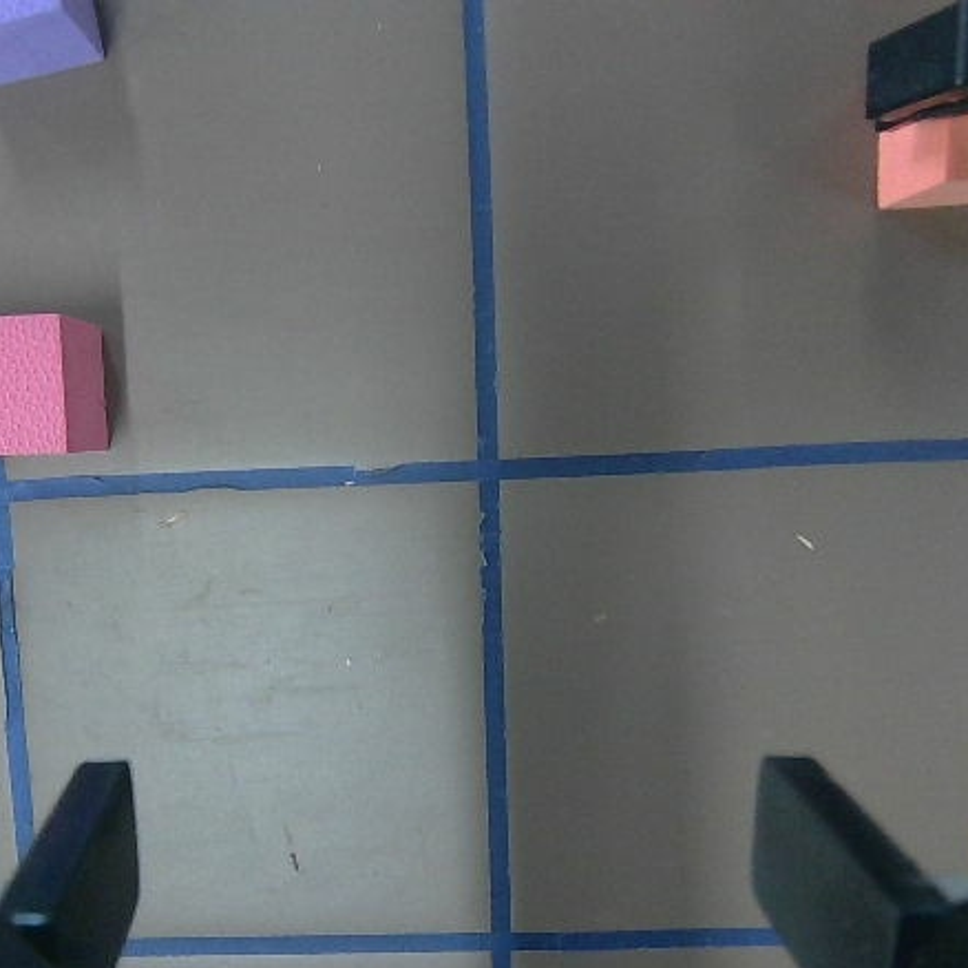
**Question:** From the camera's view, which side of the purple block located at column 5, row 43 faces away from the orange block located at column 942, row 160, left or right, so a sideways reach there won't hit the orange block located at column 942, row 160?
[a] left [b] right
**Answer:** [a] left

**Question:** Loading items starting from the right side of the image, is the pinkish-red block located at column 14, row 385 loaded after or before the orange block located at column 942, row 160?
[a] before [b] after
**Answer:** [b] after

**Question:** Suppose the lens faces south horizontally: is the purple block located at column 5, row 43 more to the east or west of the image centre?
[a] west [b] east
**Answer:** [b] east

